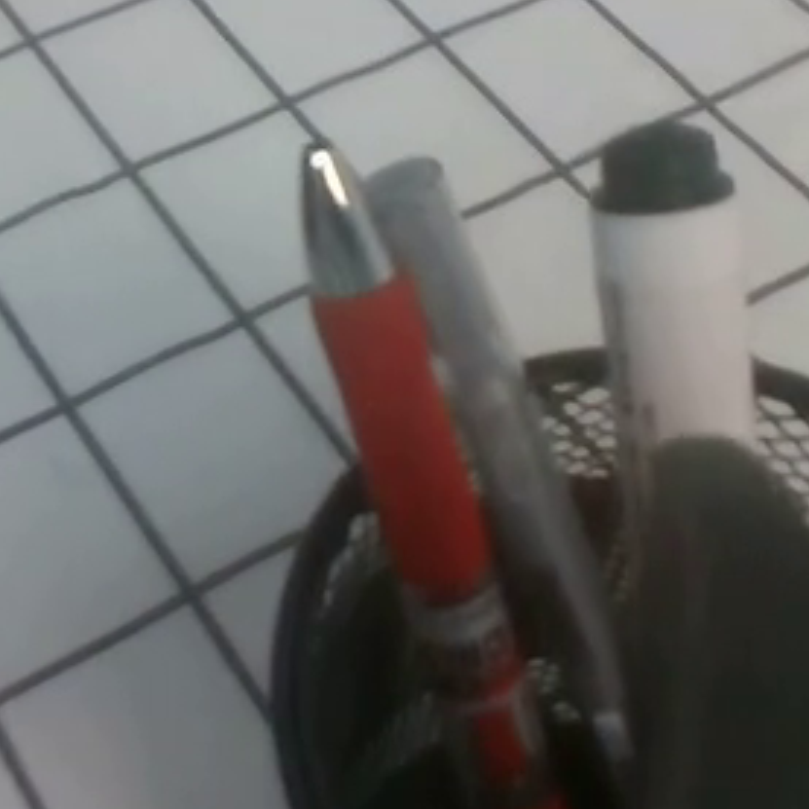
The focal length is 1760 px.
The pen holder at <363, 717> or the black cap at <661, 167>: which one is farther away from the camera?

Of the pen holder at <363, 717> and the black cap at <661, 167>, the camera is farther from the pen holder.

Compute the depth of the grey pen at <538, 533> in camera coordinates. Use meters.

From the viewpoint of this photo, the grey pen at <538, 533> is 0.220m away.

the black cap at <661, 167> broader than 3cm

no

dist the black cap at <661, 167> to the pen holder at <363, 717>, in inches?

The black cap at <661, 167> and the pen holder at <363, 717> are 4.0in apart.

